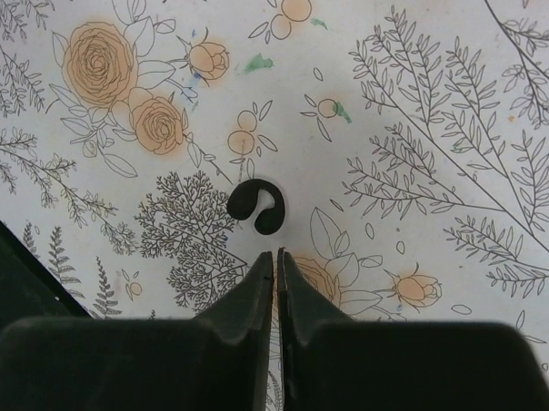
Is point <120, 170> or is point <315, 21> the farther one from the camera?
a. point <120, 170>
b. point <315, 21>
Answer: a.
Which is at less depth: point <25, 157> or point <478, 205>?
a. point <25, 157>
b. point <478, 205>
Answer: b.
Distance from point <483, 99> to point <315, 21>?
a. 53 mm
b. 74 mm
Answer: b.
